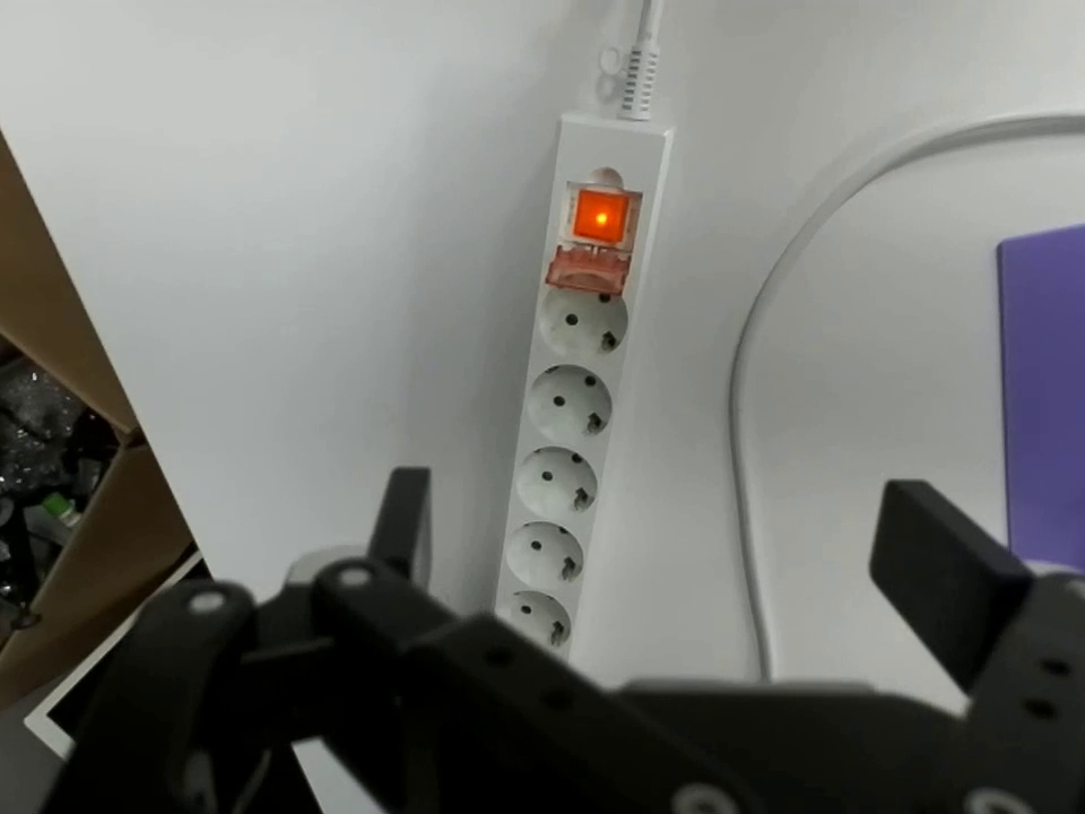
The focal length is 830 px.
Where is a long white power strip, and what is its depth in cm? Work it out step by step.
Location: (610, 176)
Endpoints: (527, 377), (619, 391)
Size in the image = sqrt((619 - 527)^2 + (391 - 377)^2) = 93 px
Actual size ≈ 4.2 cm
Distance = focal length * actual size / size in the image = 830 * 4.2 / 93 = 37.5 cm
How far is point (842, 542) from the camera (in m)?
0.42
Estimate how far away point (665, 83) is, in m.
0.36
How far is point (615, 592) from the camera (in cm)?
46.1
